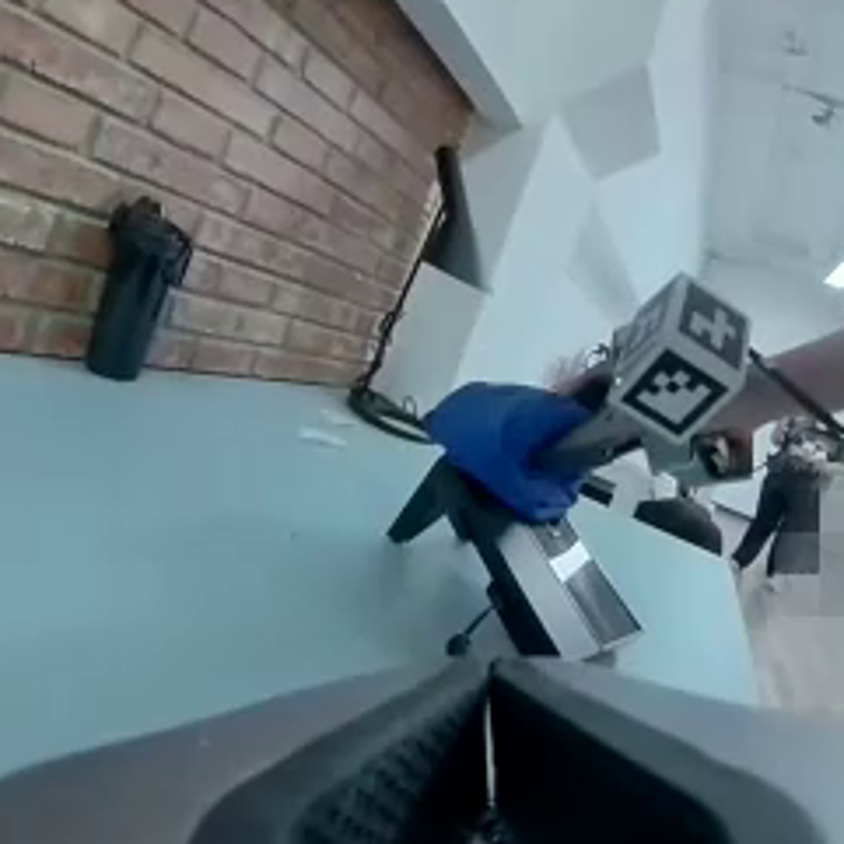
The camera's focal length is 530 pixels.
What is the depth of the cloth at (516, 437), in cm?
43.1
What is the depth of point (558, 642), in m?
0.331
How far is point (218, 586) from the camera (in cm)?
29.3
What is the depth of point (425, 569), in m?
0.430
